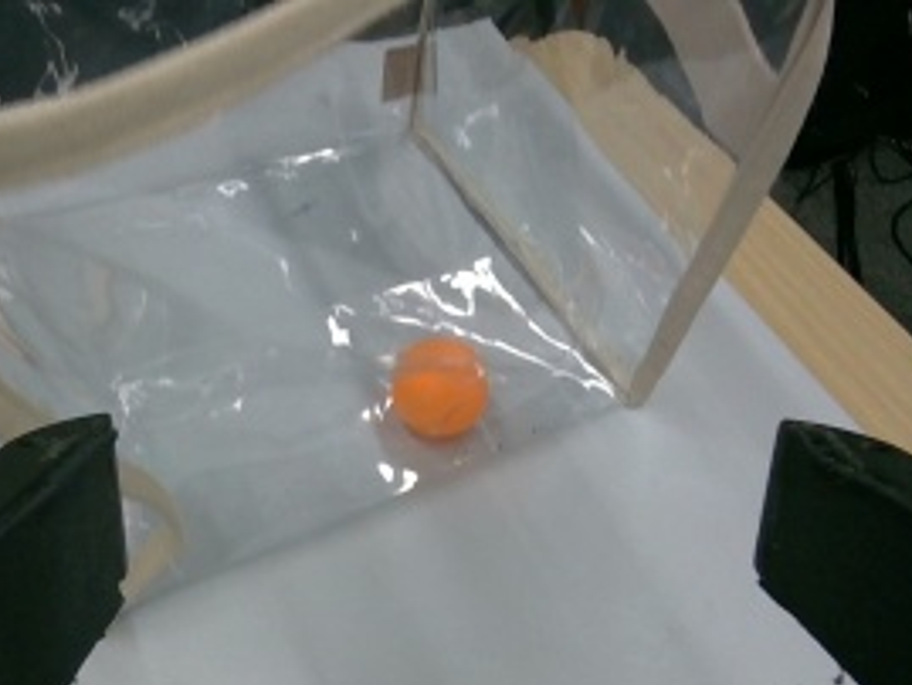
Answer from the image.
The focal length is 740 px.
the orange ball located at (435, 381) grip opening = 38 millimetres.
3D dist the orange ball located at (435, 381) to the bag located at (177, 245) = 151 millimetres.
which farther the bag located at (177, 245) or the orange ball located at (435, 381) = The bag.
